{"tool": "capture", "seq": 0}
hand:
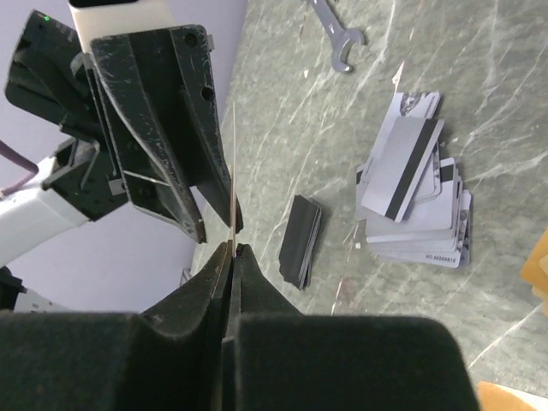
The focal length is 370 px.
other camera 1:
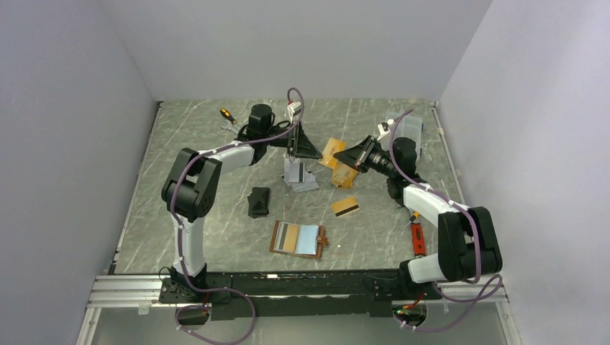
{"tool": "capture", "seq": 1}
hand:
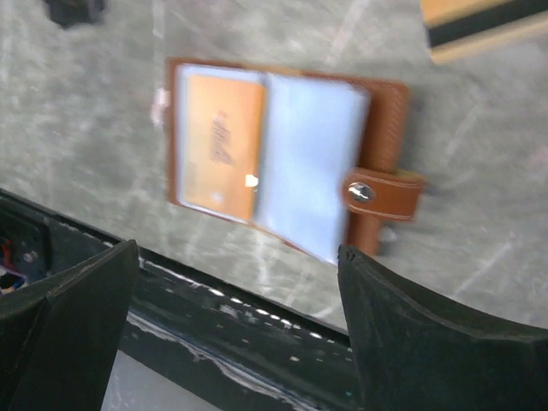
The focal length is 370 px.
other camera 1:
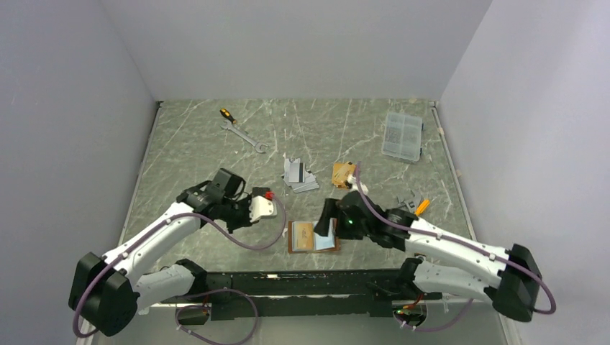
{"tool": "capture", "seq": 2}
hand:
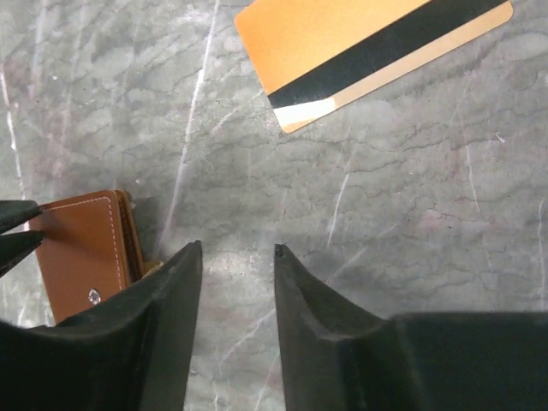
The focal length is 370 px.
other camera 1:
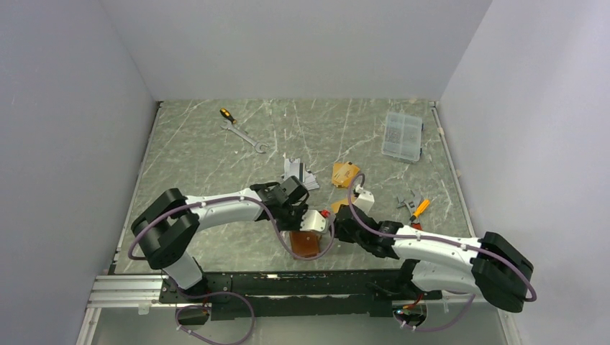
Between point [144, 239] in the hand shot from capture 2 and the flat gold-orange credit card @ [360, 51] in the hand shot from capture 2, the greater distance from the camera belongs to point [144, 239] in the hand shot from capture 2.
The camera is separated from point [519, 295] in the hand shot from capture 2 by 5.4 inches.
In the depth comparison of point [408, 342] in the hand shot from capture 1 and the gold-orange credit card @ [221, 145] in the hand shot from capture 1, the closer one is point [408, 342] in the hand shot from capture 1.
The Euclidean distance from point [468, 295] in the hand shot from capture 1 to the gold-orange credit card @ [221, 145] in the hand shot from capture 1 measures 6.5 inches.
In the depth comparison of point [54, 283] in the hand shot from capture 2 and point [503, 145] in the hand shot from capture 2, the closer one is point [503, 145] in the hand shot from capture 2.
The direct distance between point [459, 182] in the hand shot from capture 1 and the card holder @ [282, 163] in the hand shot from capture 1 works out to 3.6 inches.
